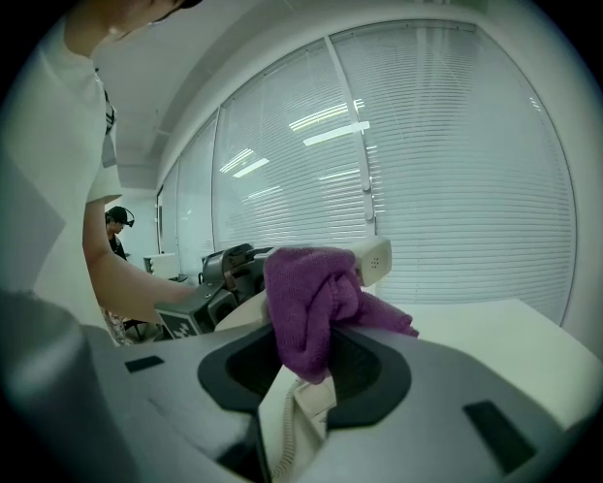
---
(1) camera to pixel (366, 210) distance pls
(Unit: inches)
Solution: 19.8 inches
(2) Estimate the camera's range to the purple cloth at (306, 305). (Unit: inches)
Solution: 3.4 inches
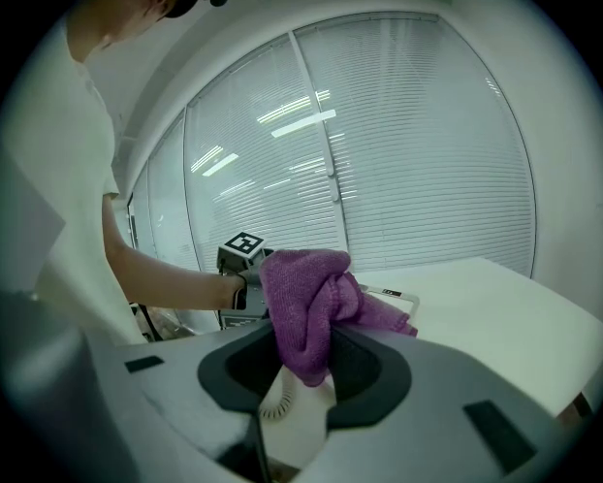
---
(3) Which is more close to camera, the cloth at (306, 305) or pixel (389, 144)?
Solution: The cloth at (306, 305)
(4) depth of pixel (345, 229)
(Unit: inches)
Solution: 24.0 inches
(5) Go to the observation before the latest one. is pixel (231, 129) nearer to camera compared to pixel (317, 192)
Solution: No
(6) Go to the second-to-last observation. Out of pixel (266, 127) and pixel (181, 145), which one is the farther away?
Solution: Pixel (181, 145)
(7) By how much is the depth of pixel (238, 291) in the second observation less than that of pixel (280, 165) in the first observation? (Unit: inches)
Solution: 19.4 inches
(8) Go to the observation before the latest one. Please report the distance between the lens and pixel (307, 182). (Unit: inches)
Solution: 25.1 inches
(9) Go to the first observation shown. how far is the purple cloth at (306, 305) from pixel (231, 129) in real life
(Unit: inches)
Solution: 53.9 inches
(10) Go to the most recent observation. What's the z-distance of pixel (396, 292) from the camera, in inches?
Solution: 10.1 inches
